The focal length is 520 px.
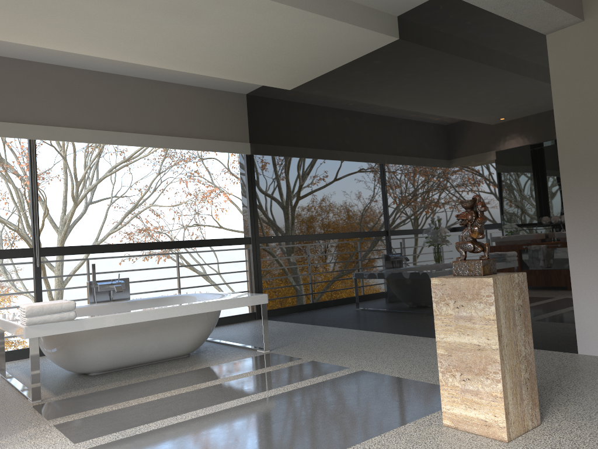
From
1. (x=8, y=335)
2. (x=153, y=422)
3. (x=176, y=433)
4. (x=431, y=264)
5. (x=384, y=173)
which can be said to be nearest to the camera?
(x=176, y=433)

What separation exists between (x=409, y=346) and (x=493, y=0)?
269 centimetres

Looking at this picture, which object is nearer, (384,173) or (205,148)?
(384,173)

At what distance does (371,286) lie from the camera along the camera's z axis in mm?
5227

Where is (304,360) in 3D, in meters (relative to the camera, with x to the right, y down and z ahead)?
(0.04, 1.12, 4.10)

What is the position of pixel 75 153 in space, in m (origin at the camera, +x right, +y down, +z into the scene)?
(-7.08, -2.08, 16.37)

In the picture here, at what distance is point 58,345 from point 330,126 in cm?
341

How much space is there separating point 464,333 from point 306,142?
396 cm

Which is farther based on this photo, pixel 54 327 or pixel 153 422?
pixel 54 327

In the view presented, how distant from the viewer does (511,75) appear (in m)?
4.02

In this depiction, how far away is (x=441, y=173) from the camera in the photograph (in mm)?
4537

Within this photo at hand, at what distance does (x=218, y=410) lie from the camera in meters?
2.94

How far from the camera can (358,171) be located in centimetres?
534

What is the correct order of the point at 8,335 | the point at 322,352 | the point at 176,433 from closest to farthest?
1. the point at 176,433
2. the point at 322,352
3. the point at 8,335

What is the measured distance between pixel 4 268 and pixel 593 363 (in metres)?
19.3

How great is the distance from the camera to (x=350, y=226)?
5437mm

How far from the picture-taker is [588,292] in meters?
3.60

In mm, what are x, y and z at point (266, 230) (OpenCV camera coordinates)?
(-424, 138, 6653)

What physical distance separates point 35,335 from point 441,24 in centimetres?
401

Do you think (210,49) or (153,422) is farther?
(210,49)

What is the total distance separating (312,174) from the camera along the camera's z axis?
5.91m

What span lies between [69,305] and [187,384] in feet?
3.20

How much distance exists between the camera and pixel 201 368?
13.4 ft
